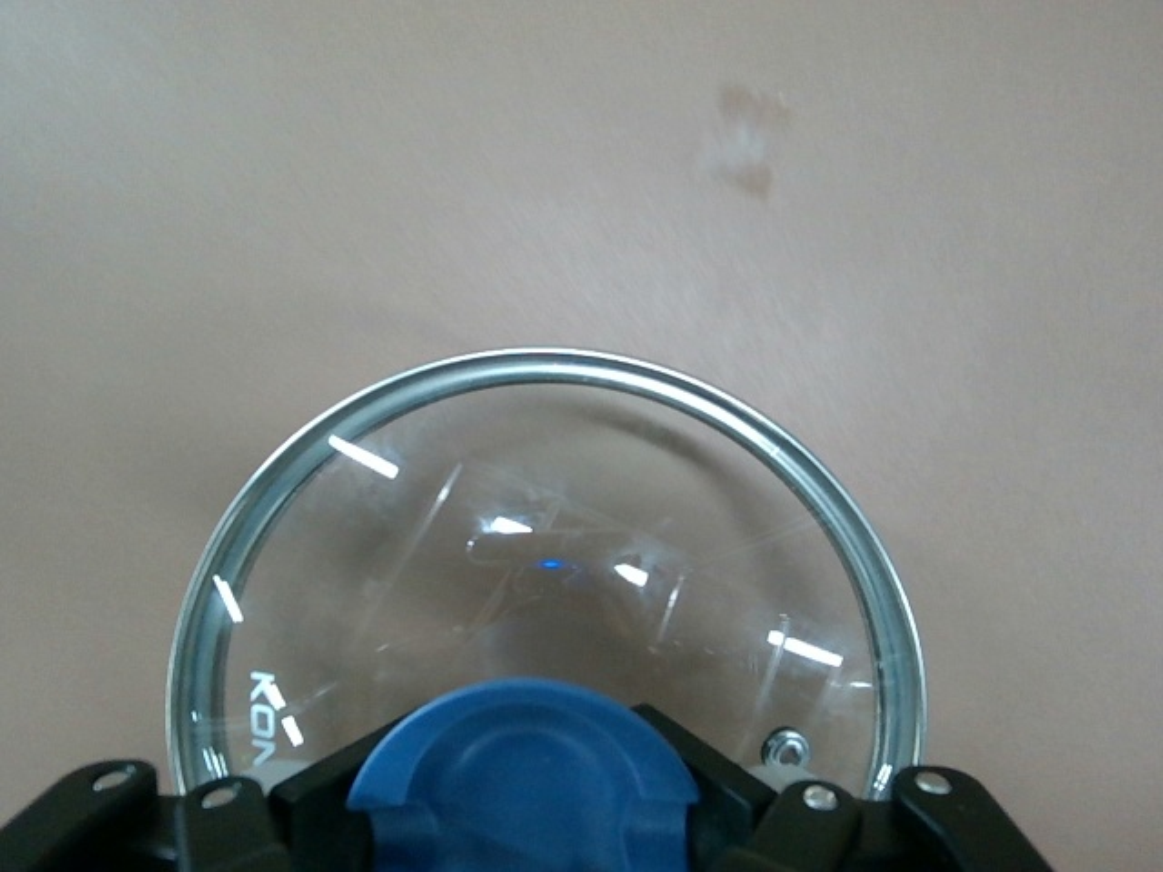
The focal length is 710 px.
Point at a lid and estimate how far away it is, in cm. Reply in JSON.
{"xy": [587, 518], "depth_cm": 21.1}
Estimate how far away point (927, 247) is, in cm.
21.1
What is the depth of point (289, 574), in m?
0.21
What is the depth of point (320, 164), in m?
0.22
